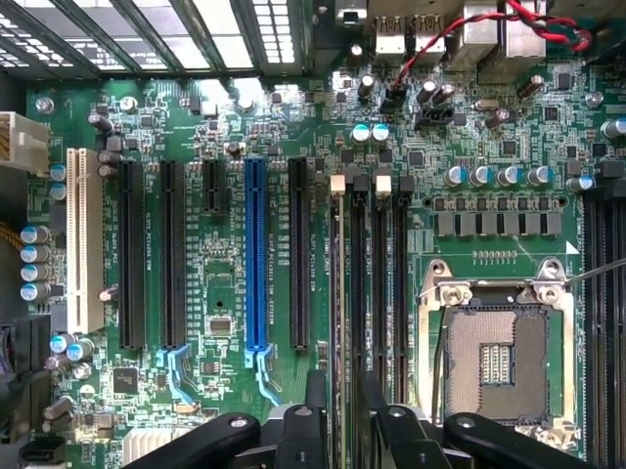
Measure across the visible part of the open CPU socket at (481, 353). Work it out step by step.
Actual size: about 7.7 cm
Edges: (418, 353), (573, 353)
Apparent size = 573 - 418 = 155 px
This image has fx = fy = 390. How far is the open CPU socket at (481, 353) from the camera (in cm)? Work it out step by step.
Distance = focal length * actual size / apparent size = 390 * 7.7 / 155 = 19.4 cm
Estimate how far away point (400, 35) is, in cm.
17.3
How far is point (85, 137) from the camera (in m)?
0.19
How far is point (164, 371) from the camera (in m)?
0.19
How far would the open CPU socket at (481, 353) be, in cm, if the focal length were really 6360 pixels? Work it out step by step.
Distance = focal length * actual size / apparent size = 6360 * 7.7 / 155 = 315.9 cm
